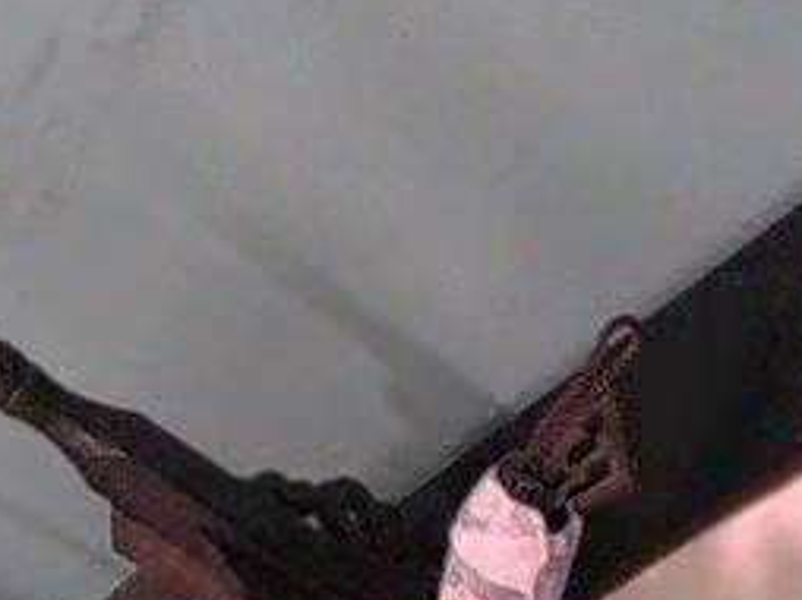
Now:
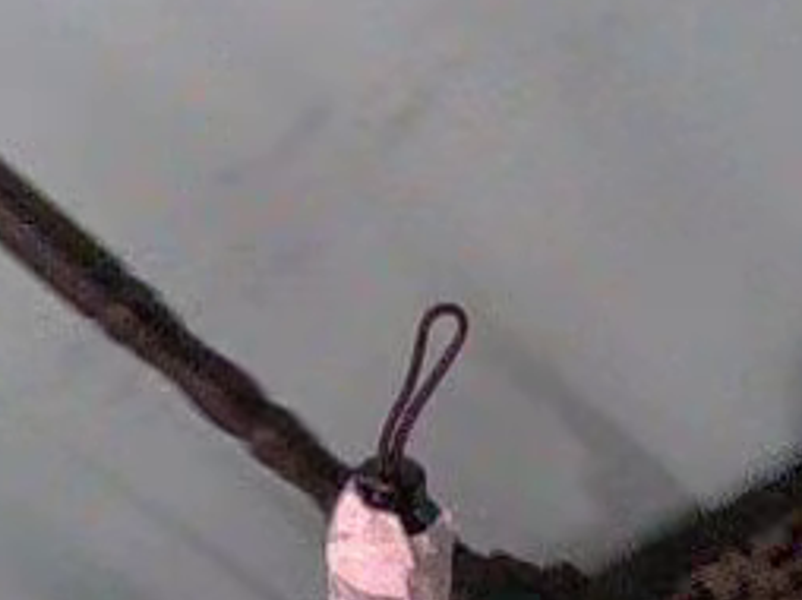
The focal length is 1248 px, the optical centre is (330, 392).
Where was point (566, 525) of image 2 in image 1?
[373, 444]
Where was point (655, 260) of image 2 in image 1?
[421, 162]
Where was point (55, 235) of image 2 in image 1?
out of view
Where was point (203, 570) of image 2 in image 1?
[20, 533]
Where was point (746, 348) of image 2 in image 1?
[526, 245]
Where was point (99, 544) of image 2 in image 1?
out of view
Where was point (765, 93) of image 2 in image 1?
out of view
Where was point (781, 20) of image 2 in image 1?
out of view
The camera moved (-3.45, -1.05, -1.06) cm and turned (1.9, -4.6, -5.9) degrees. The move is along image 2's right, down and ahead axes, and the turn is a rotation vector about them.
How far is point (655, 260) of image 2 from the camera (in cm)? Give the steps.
Match in image 1: (421, 162)
Lens distortion: small
Without the rotation = (421, 162) rotated by (-1.9, 4.6, 5.9) degrees = (543, 218)
Disparity in x = 543 - 655 = -112 px
Pixels from centre = 543 - 330 = 213 px
Depth = (focal length × move right - pixels from centre × move ahead) / disparity = (1248 × (-3.45) - 213 × (-1.06)) / (-112) = (-4305.6 - (-225.78)) / (-112) = -4079.82 / (-112) = 36.4 cm
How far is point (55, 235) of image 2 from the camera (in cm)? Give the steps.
Match in image 1: out of view, so can't triangulate
Depth by eye ≈ 23.7 cm
